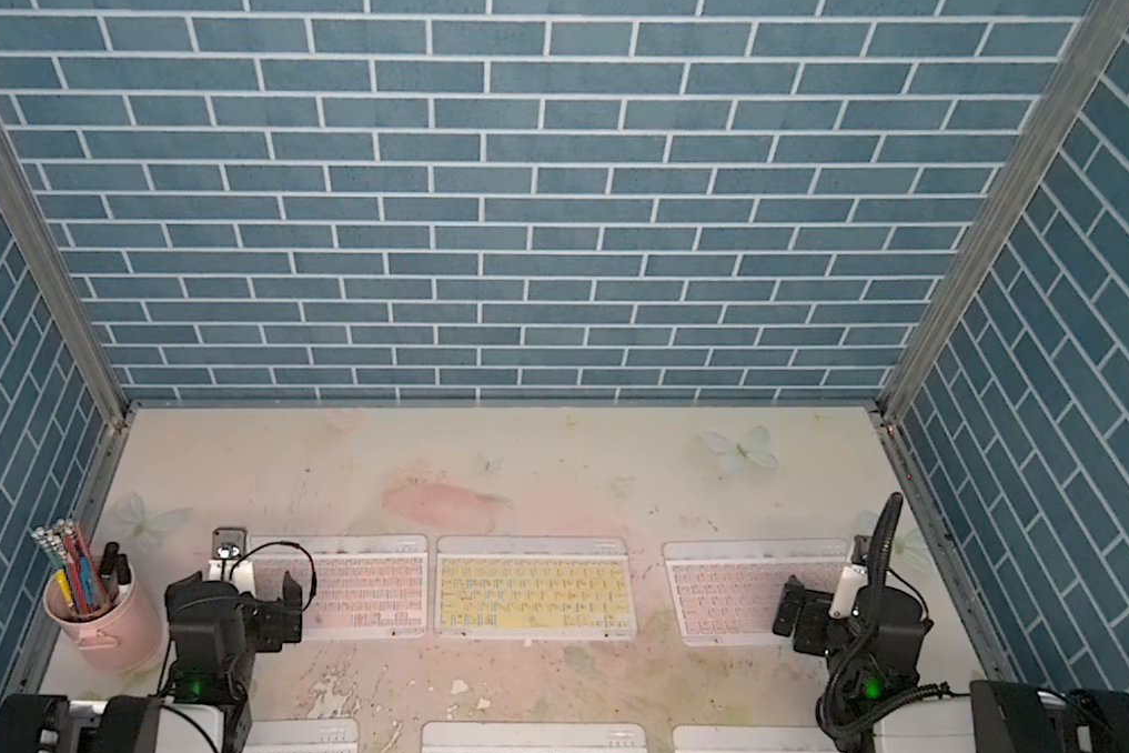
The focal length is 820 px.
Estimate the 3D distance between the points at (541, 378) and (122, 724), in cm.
86.2
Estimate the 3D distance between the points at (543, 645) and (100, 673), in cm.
52.5
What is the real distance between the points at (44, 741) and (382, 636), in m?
0.495
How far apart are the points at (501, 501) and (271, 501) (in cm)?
31.5
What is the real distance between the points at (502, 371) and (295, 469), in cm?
33.7
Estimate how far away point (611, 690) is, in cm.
94.9
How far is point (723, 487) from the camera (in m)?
1.157
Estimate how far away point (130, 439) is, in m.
1.195
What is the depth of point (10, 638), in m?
0.993
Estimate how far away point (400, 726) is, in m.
0.918
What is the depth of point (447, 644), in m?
0.986
